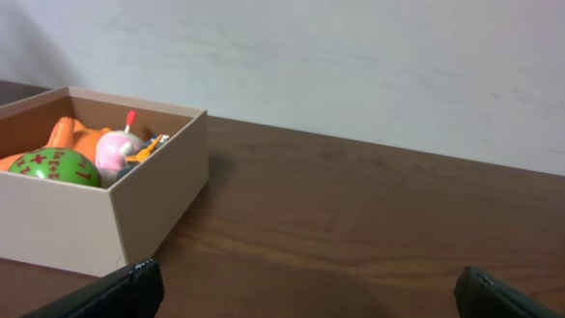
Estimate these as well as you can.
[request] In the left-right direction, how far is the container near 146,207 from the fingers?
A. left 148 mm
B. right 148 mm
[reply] A. left 148 mm
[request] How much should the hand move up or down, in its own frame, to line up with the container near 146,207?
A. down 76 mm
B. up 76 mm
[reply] A. down 76 mm
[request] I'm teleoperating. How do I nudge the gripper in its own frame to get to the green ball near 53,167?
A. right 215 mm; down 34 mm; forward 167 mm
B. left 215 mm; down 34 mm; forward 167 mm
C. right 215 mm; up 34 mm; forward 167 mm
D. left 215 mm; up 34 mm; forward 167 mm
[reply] B. left 215 mm; down 34 mm; forward 167 mm
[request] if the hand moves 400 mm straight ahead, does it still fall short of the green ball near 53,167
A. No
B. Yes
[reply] A. No
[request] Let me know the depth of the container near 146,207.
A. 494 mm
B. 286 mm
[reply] B. 286 mm
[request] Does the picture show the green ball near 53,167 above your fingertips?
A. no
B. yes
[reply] B. yes
